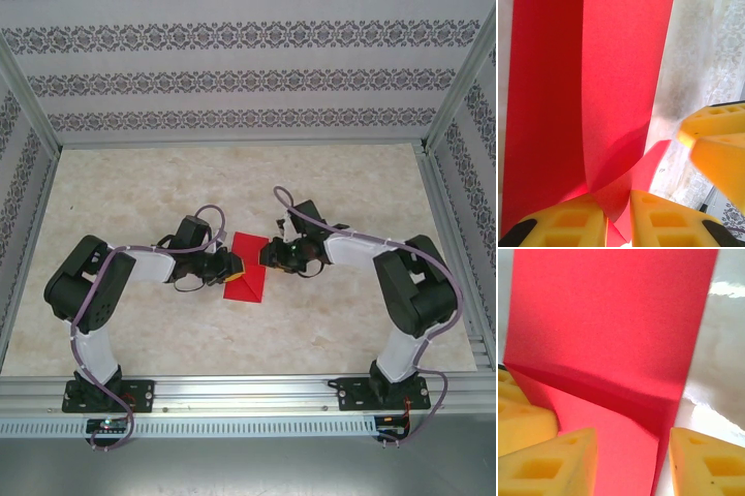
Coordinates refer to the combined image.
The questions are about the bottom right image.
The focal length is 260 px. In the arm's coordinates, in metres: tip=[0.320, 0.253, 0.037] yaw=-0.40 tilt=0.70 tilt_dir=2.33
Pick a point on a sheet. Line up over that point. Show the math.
Sheet: at (612, 280)
Where the gripper would land: (669, 414)
Gap right in the image: about -0.029 m
Gap up in the image: about 0.057 m
Image right, in the arm's axes = (cos(yaw), sin(yaw)) = (cos(-0.40), sin(-0.40)) = (0.921, -0.389)
Image up, in the arm's axes = (-sin(yaw), cos(yaw)) = (0.389, 0.921)
Move = gap right * image right + gap up * image up = -0.029 * (0.921, -0.389) + 0.057 * (0.389, 0.921) = (-0.005, 0.064) m
New position = tip + move = (0.320, 0.253) + (-0.005, 0.064) = (0.315, 0.317) m
Length of the move = sqrt((-0.005)^2 + 0.064^2) = 0.064 m
Lined up to begin with (within 0.02 m)? 0.064 >= 0.02, so no
